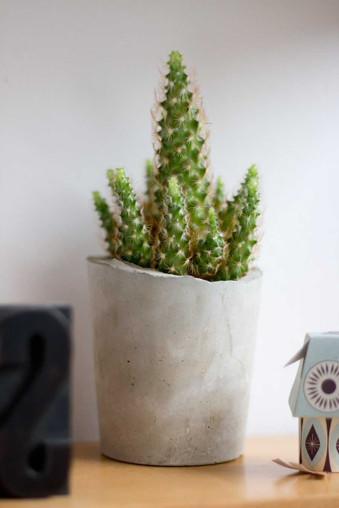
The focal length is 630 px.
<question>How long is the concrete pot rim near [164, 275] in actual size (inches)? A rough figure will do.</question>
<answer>3 in</answer>
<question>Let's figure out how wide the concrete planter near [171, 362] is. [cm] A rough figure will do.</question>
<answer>7 cm</answer>
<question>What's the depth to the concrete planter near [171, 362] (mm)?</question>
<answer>286 mm</answer>
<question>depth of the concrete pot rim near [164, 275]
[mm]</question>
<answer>286 mm</answer>
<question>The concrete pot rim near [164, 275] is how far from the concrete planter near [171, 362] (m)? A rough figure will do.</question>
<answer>0.04 m</answer>
